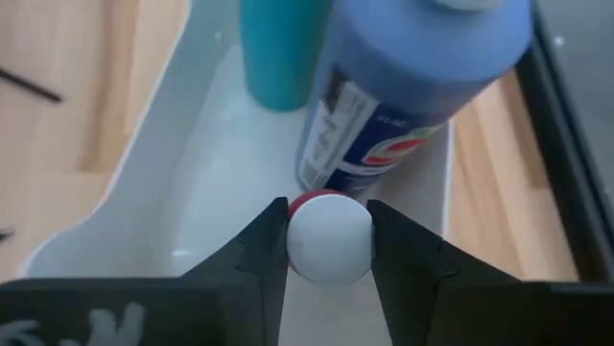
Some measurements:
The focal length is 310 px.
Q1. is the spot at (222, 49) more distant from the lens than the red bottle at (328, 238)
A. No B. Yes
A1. B. Yes

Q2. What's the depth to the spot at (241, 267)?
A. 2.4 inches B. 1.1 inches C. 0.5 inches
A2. A. 2.4 inches

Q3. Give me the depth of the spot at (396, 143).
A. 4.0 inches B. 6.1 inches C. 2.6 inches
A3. A. 4.0 inches

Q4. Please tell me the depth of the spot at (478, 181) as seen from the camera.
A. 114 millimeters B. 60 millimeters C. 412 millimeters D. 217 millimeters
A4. D. 217 millimeters

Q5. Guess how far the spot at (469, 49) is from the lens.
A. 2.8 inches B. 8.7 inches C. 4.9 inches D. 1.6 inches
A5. A. 2.8 inches

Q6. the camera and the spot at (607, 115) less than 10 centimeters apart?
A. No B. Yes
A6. A. No

